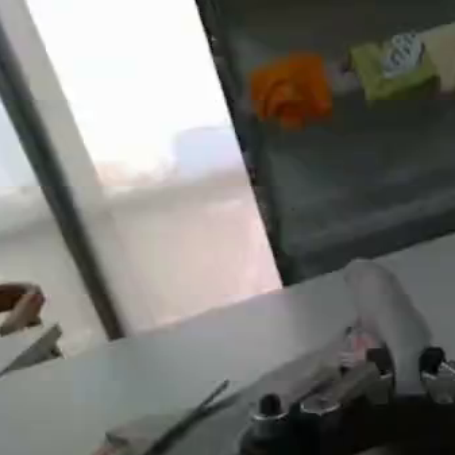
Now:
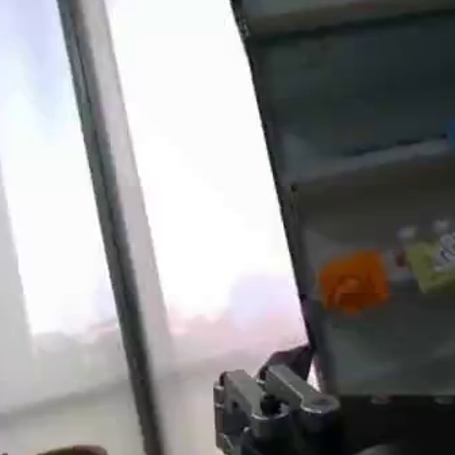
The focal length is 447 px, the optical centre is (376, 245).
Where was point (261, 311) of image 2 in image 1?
[193, 139]
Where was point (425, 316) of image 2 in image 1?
[374, 140]
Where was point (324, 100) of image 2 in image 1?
out of view
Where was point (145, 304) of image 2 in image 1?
[54, 132]
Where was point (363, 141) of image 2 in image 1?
out of view
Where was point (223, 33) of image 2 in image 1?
out of view
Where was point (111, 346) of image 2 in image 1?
[23, 180]
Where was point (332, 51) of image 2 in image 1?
out of view
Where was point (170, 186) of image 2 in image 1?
out of view
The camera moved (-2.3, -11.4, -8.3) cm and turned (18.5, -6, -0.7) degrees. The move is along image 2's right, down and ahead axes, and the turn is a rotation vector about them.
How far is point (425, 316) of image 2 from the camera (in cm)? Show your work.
Match in image 1: (374, 140)
Lens distortion: small
With the camera's turn undone = (374, 140) rotated by (-18.5, 6, 0.7) degrees = (421, 287)
Shift in y = 287 − 316 = -29 px
Pixels from centre = 287 − 245 = 42 px
Depth = (focal length × move down − pixels from centre × move ahead) ÷ shift = (447 × (-11.4) − 42 × (-8.3)) ÷ (-29) = (-5095.8 − (-348.6)) ÷ (-29) = -4747.2 ÷ (-29) = 163.7 cm
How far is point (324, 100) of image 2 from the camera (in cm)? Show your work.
Match in image 1: out of view, so can't triangulate
Depth ≈ 165.0 cm
